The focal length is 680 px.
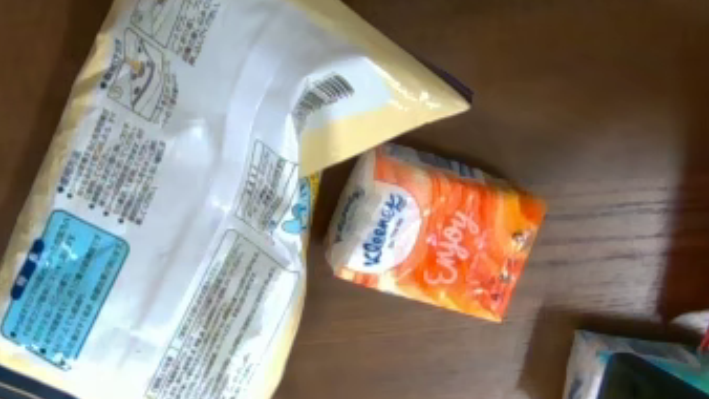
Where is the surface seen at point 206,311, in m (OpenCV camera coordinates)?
(-0.058, 0.043, 0.261)

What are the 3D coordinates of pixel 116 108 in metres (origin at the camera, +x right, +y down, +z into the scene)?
(-0.089, -0.034, 0.243)

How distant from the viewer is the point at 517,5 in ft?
0.92

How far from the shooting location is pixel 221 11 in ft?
0.70

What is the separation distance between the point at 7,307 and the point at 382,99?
0.17 metres

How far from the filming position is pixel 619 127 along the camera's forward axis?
30.3 centimetres

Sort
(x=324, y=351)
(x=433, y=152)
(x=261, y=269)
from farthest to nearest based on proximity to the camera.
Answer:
1. (x=324, y=351)
2. (x=433, y=152)
3. (x=261, y=269)

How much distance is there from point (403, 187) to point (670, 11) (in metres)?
0.14

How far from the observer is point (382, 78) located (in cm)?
22.3

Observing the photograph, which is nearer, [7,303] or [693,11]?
[7,303]

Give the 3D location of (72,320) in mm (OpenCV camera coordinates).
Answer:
(-112, 48, 261)

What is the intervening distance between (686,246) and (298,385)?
184mm

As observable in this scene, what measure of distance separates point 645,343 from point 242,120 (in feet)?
0.70

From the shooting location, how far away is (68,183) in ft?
0.82

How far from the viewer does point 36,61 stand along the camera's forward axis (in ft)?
0.83

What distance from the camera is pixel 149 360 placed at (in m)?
0.27

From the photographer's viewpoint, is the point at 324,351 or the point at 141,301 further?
the point at 324,351

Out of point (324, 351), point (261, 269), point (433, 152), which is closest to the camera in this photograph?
point (261, 269)

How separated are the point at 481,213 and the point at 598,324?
0.323 ft

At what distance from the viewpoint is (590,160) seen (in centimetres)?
30.5

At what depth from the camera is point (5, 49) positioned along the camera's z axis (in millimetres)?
250

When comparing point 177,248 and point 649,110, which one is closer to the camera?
point 177,248
